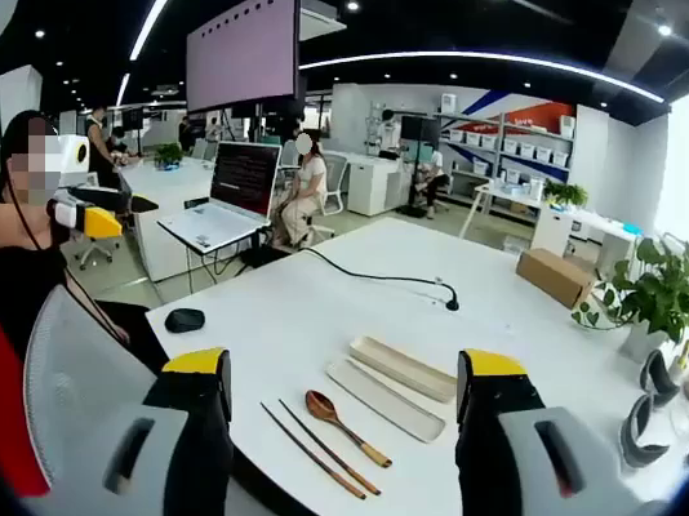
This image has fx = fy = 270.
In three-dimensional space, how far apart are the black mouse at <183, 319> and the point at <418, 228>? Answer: 107.6 centimetres.
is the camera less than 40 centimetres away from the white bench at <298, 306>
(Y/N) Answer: N.
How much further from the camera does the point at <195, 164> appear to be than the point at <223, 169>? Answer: 204.1 centimetres.
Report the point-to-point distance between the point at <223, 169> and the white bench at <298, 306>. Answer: 61.5 centimetres.
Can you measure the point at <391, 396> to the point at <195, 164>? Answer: 350.4 centimetres.
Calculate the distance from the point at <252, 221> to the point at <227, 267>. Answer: 158.0 centimetres.
